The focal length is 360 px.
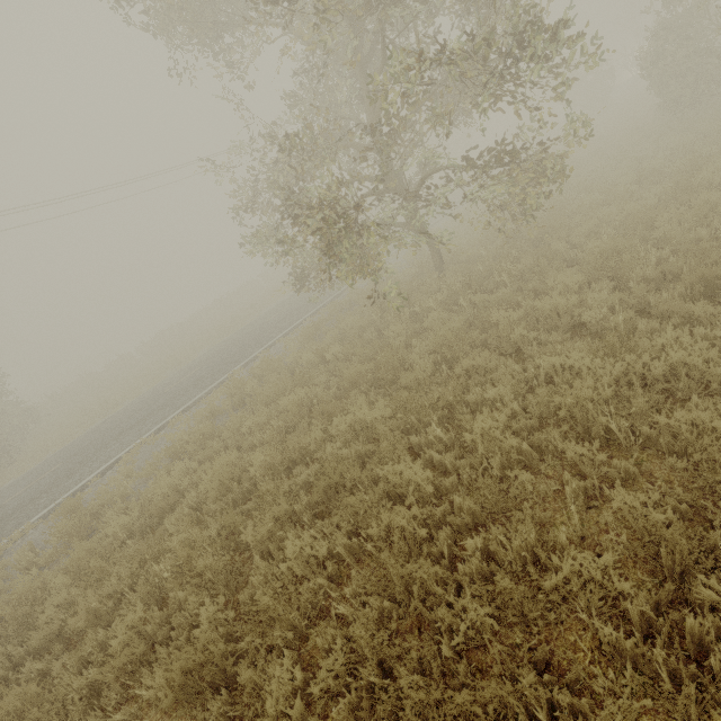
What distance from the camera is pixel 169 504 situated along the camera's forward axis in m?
6.77

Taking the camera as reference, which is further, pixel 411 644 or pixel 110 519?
pixel 110 519

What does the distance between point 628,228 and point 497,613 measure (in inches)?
356

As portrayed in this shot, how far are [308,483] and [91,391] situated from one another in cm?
2842

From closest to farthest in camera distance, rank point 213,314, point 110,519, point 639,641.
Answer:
point 639,641
point 110,519
point 213,314

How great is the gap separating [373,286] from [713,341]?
10680mm

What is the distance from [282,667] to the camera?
3.26 metres

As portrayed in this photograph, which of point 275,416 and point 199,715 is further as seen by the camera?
point 275,416

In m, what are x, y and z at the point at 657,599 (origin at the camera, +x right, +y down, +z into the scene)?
(2.15, 1.73, 2.61)

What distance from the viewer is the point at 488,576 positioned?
340 centimetres

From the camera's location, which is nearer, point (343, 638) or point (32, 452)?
point (343, 638)

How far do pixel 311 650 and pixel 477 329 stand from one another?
6386 millimetres

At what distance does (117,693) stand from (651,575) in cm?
564

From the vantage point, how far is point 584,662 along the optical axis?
2.66 metres

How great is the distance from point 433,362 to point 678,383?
3782 mm

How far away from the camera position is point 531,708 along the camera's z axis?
2439 mm

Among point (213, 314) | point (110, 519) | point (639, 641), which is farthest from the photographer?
point (213, 314)

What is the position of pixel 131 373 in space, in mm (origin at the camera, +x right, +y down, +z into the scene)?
(-15590, 881, 24516)

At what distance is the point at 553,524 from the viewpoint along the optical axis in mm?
3619

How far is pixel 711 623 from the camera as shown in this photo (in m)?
2.31

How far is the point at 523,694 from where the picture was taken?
248 centimetres

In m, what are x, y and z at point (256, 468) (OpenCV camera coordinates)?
(-1.80, 1.85, 6.21)
